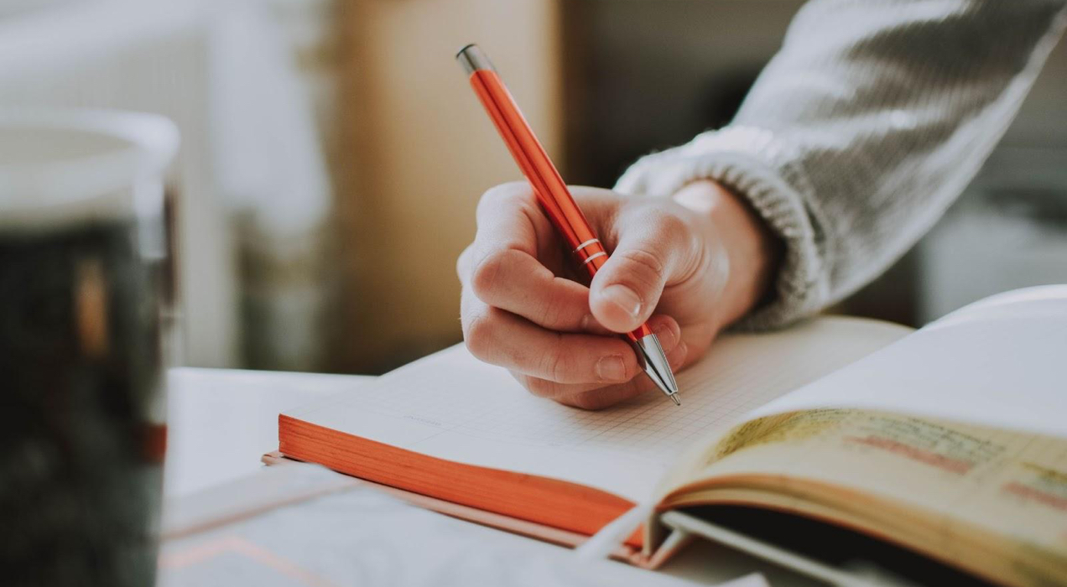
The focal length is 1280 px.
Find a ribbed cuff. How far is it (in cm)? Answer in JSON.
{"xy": [766, 196], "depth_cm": 48.9}
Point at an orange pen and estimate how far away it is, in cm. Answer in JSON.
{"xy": [558, 200], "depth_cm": 40.1}
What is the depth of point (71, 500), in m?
0.23
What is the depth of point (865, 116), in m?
0.54
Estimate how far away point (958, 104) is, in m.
0.55
